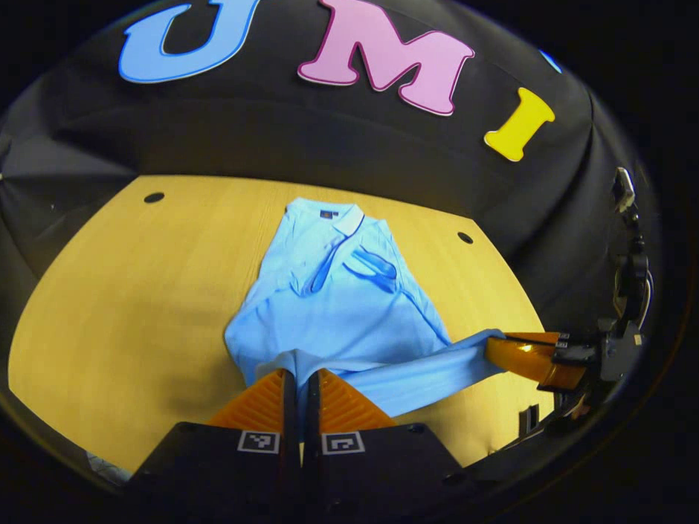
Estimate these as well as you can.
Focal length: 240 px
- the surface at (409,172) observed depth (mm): 567
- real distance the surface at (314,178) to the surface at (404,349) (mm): 485
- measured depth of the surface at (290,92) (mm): 342
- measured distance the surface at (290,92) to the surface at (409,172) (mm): 359
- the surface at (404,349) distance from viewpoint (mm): 307
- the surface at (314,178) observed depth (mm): 569
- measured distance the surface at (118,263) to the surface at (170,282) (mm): 125
